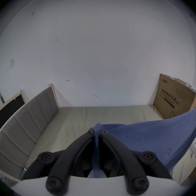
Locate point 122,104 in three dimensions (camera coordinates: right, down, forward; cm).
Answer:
(35.3, 9.6, 98.8)

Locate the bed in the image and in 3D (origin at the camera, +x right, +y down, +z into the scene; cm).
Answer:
[93, 119], at (-5.2, 23.9, 79.1)

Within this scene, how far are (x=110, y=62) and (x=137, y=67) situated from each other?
0.342m

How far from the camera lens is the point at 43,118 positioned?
2.094 ft

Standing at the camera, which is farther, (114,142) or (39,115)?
(39,115)

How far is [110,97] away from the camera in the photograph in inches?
37.26

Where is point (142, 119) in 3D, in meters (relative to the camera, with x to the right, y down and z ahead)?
(0.523, 0.250, 0.717)

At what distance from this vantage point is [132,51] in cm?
65.7

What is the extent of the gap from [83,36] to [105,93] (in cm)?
73.6

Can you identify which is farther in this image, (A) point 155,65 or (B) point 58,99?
(B) point 58,99

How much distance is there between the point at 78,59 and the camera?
0.731 m

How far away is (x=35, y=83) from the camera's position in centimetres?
87.1

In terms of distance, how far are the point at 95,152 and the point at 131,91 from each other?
3.055 feet

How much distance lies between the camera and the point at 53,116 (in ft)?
2.759

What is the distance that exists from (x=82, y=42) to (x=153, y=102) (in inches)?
51.45

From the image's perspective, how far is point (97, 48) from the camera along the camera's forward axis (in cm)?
66.9

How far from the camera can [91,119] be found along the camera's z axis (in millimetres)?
792

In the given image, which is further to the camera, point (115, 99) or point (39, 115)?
point (115, 99)
